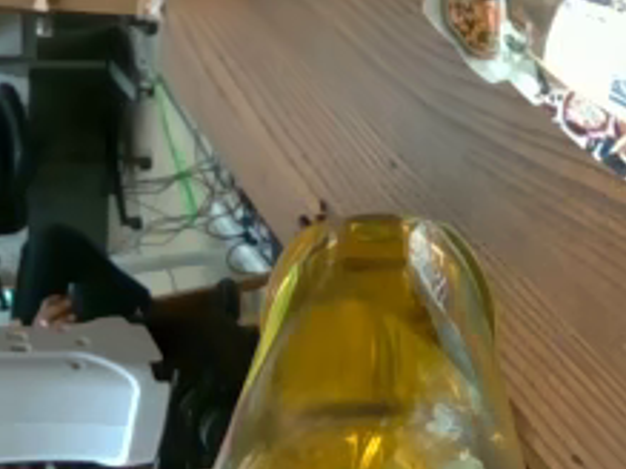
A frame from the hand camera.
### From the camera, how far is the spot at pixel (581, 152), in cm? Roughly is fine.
41

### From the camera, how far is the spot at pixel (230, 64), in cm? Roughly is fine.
81

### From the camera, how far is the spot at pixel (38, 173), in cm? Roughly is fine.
418

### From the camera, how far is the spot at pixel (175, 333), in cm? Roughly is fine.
47

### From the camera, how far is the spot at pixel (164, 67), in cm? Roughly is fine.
98

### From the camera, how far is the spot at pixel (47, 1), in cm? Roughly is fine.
94

